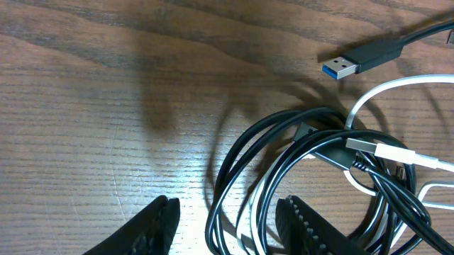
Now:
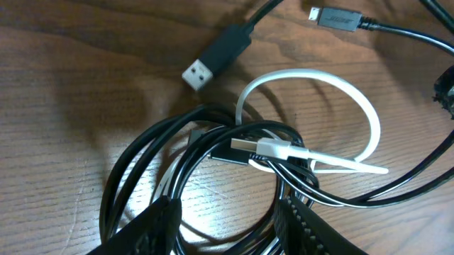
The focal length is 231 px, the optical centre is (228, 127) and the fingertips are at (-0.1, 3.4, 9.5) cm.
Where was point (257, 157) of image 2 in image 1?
[360, 166]
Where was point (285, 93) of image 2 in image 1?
[395, 113]
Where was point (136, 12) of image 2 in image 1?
[267, 25]
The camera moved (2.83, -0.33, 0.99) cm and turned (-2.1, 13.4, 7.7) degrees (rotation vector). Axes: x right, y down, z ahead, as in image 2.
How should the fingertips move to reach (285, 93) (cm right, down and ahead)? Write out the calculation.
Match in image 1: (395, 113)
Lens distortion: small
With the camera's turn undone = (395, 113) rotated by (2.1, -13.4, -7.7) degrees = (321, 90)
Parallax in x = 321 − 285 = 36 px
Pixels from centre = 321 − 228 = 93 px
Depth = (focal length × move right − pixels from centre × move ahead) ÷ parallax = (231 × 2.83 − 93 × 0.99) ÷ 36 = (653.73 − 92.07) ÷ 36 = 561.66 ÷ 36 = 15.6 cm
Right of the camera = (x − centre x) × depth ÷ focal length = (285 − 228) × 15.6 ÷ 231 = 3.8 cm
Down from the camera = (y − centre y) × depth ÷ focal length = (93 − 127) × 15.6 ÷ 231 = -2.3 cm
From the fingertips = (right, down, depth) − fingertips = (3.8, -2.3, 15.6) − (-0.1, 3.4, 9.5) = (3.9, -5.7, 6.1) cm
Would the fingertips close on that exact spot? no
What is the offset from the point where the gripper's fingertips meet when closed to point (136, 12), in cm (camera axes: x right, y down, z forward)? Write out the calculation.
Match in image 1: (267, 25)
Lens distortion: small
With the camera's turn undone = (267, 25) rotated by (2.1, -13.4, -7.7) degrees = (198, 15)
Parallax in x = 198 − 136 = 62 px
Pixels from centre = 198 − 228 = -30 px
Depth = (focal length × move right − pixels from centre × move ahead) ÷ parallax = (231 × 2.83 − (-30) × 0.99) ÷ 62 = (653.73 − (-29.7)) ÷ 62 = 683.43 ÷ 62 = 11.0 cm
Right of the camera = (x − centre x) × depth ÷ focal length = (136 − 228) × 11.0 ÷ 231 = -4.4 cm
Down from the camera = (y − centre y) × depth ÷ focal length = (12 − 127) × 11.0 ÷ 231 = -5.5 cm
From the fingertips = (right, down, depth) − fingertips = (-4.4, -5.5, 11.0) − (-0.1, 3.4, 9.5) = (-4.3, -8.9, 1.5) cm
Would the fingertips close on that exact spot? no
